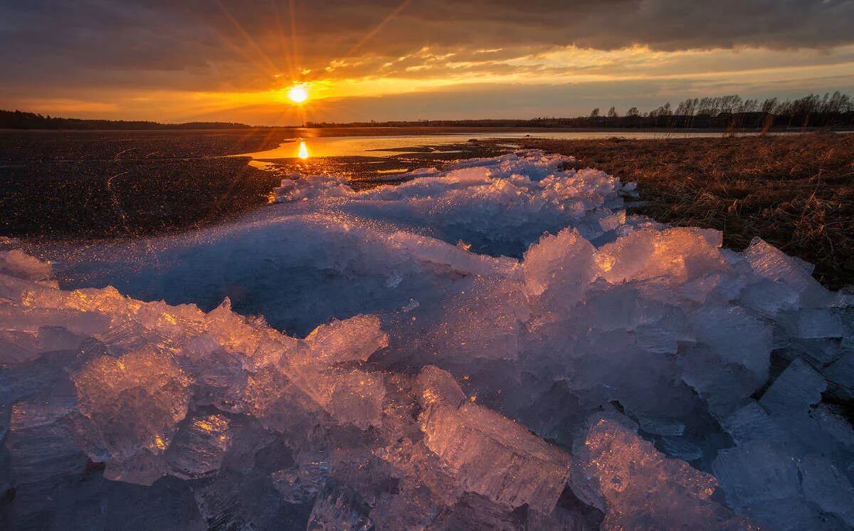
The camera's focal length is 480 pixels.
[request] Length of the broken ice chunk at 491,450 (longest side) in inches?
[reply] around 13 inches
